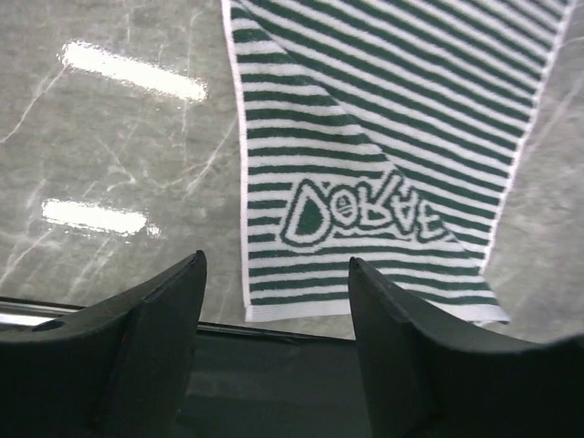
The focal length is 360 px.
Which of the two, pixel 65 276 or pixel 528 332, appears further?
pixel 528 332

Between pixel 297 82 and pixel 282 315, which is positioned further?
pixel 282 315

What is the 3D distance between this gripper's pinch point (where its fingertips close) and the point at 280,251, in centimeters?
19.9

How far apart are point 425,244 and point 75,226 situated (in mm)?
334

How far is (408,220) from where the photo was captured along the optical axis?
37.3 centimetres

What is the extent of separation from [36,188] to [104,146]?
62 mm

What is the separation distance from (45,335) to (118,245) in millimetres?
262

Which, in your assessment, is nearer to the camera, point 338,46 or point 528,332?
point 338,46

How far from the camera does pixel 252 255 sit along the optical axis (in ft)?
1.117

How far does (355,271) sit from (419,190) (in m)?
0.267

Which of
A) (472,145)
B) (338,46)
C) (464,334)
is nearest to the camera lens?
(464,334)

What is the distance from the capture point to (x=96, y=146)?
28.8 centimetres

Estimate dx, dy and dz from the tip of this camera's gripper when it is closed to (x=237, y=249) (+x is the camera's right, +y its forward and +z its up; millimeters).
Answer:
(-44, 187, -9)

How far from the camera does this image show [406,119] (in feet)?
1.165

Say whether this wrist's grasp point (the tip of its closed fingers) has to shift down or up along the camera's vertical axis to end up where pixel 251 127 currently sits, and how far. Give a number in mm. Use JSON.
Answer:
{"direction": "up", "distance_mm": 101}

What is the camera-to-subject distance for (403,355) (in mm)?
76

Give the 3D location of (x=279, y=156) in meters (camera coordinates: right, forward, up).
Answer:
(-0.010, 0.329, 0.060)

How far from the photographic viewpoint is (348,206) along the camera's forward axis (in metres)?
0.357

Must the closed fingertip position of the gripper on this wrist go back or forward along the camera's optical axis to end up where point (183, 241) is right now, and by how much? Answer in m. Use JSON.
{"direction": "forward", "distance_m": 0.172}

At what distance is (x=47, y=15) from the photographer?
26.3 centimetres

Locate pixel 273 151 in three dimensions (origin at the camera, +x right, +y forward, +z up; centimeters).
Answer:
(-1.6, 32.7, 6.3)

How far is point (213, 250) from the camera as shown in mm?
330

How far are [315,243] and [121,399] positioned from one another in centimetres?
28.6

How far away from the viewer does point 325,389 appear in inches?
15.36

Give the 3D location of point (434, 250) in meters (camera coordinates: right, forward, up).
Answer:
(0.154, 0.380, -0.031)

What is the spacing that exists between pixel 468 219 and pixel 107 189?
368mm

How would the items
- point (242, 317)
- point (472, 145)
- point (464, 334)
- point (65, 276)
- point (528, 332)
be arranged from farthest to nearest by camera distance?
point (528, 332), point (472, 145), point (242, 317), point (65, 276), point (464, 334)
